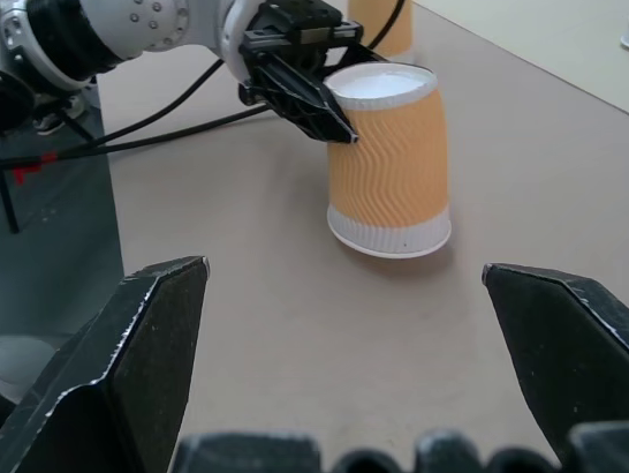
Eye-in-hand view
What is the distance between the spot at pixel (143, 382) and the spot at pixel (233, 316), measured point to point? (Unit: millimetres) 178 mm
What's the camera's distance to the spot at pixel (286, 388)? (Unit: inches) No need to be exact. 8 in
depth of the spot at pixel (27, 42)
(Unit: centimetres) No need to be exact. 30 cm
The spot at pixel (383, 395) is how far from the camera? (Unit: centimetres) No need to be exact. 20 cm
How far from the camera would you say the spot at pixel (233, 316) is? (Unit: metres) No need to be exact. 0.24 m
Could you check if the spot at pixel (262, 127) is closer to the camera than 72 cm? yes
